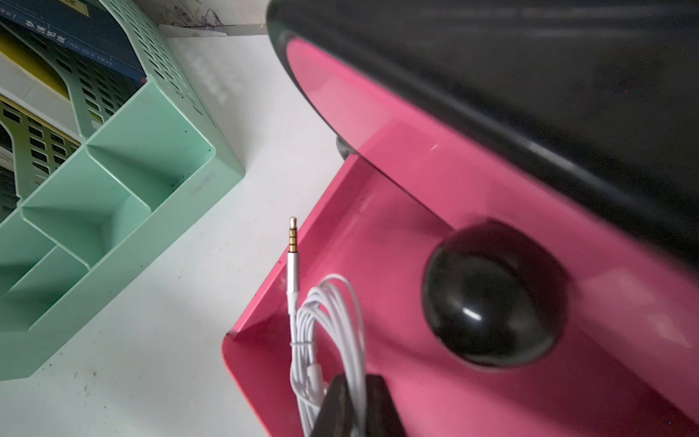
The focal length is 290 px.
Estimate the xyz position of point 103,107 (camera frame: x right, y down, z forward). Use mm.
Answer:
(-270, -113, 327)

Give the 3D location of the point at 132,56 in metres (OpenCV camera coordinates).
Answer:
(-0.255, -0.178, 0.352)

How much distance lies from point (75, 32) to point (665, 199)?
1.486ft

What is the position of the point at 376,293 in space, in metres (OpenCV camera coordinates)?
(0.015, 0.037, 0.155)

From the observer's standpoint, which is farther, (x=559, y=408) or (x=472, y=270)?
(x=559, y=408)

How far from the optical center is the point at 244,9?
39.4 centimetres

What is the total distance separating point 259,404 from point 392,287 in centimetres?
8.0

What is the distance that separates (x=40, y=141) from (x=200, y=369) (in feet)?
1.00

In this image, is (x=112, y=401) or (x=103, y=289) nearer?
(x=112, y=401)

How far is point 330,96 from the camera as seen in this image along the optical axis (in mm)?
89

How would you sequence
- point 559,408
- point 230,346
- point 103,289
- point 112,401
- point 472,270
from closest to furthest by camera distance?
point 472,270 < point 559,408 < point 230,346 < point 112,401 < point 103,289

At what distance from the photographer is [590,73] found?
4.2 cm

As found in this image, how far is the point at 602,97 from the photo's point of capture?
41 millimetres

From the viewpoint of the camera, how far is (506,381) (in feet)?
0.41

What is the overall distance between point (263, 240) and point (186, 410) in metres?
0.15

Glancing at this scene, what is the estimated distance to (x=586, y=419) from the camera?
0.11 metres

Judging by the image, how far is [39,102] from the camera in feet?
0.95

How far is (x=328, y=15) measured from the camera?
6.5 centimetres

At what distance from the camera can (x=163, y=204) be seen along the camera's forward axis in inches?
10.74

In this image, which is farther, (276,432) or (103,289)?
(103,289)

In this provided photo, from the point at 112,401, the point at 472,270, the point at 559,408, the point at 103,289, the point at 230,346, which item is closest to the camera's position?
the point at 472,270

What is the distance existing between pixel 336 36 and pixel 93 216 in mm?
358

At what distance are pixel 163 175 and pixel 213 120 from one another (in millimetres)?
79
